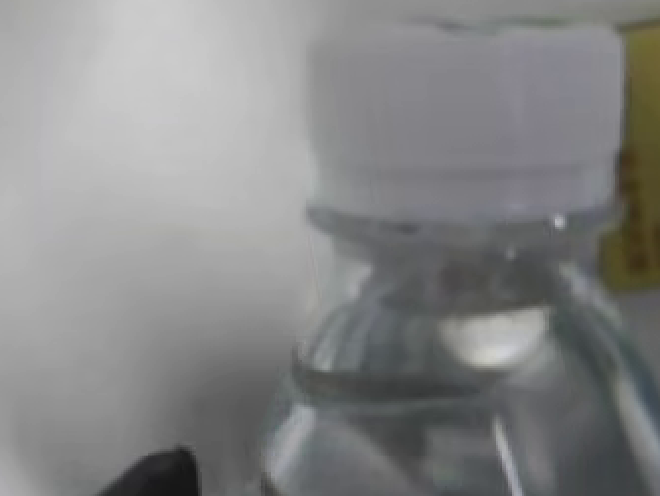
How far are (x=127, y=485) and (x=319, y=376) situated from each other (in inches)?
1.10

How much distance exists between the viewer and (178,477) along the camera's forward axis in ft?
0.368

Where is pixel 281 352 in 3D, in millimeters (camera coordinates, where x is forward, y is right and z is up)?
(135, -7, -14)

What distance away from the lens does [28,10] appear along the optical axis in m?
0.126

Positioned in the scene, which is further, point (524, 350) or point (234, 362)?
point (234, 362)

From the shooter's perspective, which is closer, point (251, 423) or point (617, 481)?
point (617, 481)

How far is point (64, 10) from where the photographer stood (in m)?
0.125

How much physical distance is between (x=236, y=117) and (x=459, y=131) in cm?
3.0

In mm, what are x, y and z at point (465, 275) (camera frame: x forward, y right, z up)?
(118, 17, -3)

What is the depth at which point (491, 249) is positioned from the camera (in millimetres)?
118

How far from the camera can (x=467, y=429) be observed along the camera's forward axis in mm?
110

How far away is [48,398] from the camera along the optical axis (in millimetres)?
139

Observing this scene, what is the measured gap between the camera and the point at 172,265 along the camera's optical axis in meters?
0.133

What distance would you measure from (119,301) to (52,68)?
3.1 cm

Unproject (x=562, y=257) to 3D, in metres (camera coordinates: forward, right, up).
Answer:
(0.120, 0.029, -0.001)

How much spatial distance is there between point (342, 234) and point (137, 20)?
0.120ft

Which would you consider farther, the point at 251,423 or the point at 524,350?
the point at 251,423

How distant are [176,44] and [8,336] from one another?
4.6 cm

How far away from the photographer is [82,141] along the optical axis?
0.129 m

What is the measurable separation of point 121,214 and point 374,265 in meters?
0.034

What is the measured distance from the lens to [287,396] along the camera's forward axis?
13.5 cm
